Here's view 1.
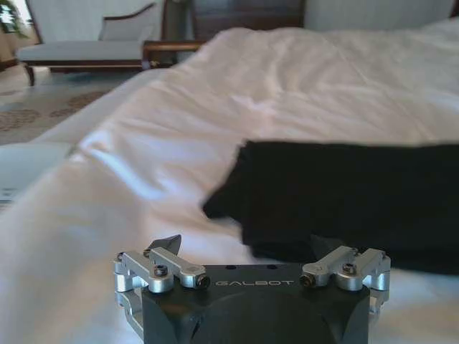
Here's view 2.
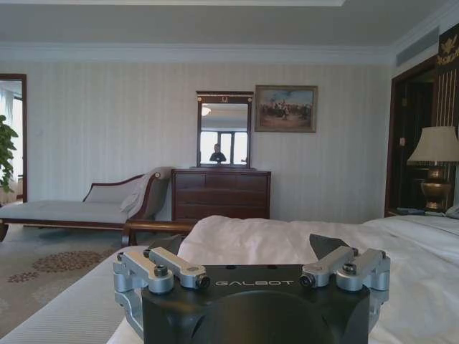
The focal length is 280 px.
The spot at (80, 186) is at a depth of 371.0 cm.
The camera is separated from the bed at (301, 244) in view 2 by 125.4 cm.
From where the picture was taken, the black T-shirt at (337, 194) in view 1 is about 27.6 cm away.
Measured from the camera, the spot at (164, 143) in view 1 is 35.8 cm away.
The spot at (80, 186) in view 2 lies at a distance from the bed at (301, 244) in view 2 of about 336.6 cm.
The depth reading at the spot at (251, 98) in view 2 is 359.3 cm.
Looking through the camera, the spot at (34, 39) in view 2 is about 339.3 cm away.
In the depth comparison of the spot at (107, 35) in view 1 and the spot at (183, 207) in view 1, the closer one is the spot at (183, 207) in view 1.
